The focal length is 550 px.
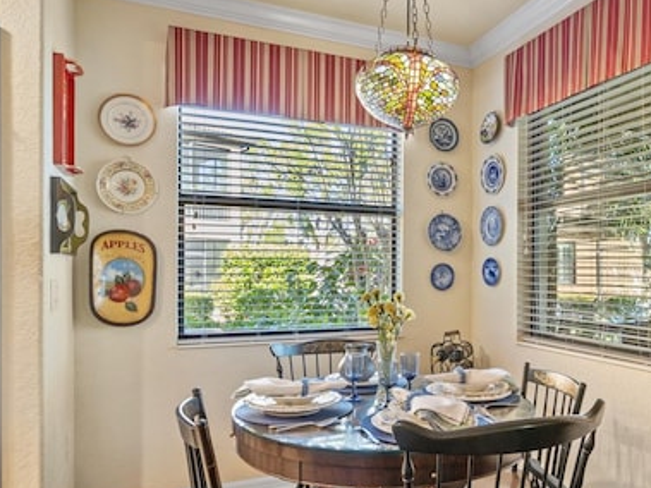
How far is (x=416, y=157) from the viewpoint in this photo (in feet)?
11.9

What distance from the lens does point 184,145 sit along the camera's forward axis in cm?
332

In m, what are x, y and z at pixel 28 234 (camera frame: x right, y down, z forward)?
(-1.12, -0.03, 2.33)

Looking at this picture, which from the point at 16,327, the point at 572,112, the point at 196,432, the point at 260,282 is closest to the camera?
the point at 196,432

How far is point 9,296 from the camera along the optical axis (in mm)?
2308

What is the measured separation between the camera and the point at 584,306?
8.91ft

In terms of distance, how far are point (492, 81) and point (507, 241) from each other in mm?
1066

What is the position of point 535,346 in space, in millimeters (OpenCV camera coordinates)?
(1209, 590, 3000)

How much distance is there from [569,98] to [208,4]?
2.06 metres

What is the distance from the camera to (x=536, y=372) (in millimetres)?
2308

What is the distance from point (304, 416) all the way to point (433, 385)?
0.57m

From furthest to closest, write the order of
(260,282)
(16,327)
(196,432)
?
(260,282)
(16,327)
(196,432)

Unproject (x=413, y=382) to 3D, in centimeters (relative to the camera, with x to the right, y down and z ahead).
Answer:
(38, 60, 232)

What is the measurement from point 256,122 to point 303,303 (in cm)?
112

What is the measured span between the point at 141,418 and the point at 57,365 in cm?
67

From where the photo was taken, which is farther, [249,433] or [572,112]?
[572,112]

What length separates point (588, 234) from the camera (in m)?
2.71

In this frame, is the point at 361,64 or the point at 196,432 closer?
the point at 196,432

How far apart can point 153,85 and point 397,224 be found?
5.33 feet

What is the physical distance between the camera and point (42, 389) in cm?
233

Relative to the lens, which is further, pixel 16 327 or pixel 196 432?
pixel 16 327

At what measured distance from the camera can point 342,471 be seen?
158cm

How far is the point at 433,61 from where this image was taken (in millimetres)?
2171
